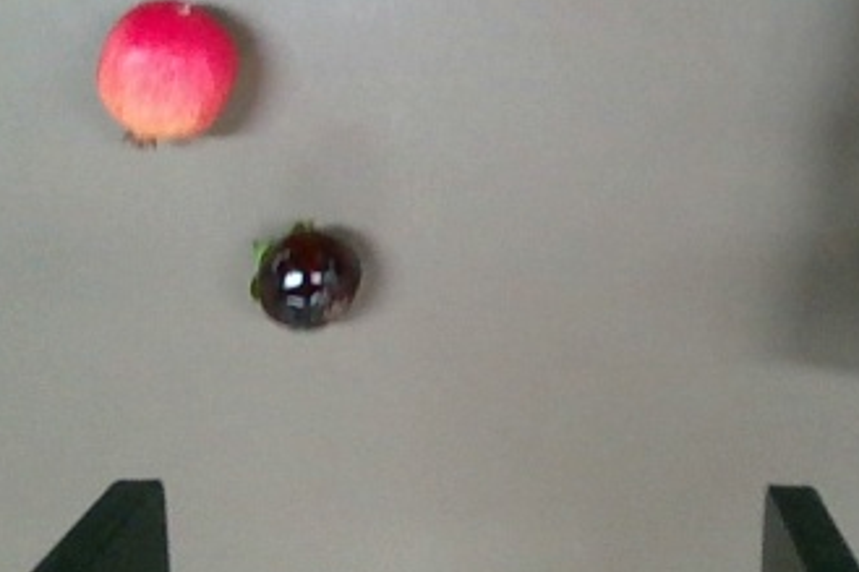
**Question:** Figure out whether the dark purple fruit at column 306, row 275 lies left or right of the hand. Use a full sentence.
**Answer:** From the hand's current position, the dark purple fruit at column 306, row 275 is to the left.

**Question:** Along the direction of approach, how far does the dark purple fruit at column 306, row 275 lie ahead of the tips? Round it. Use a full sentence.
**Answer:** Looking down the gripper's axis, the fingertips are behind the dark purple fruit at column 306, row 275 by 41 cm.

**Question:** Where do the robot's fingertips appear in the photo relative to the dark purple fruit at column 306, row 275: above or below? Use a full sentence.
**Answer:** The robot's fingertips appear below the dark purple fruit at column 306, row 275 in the photo.

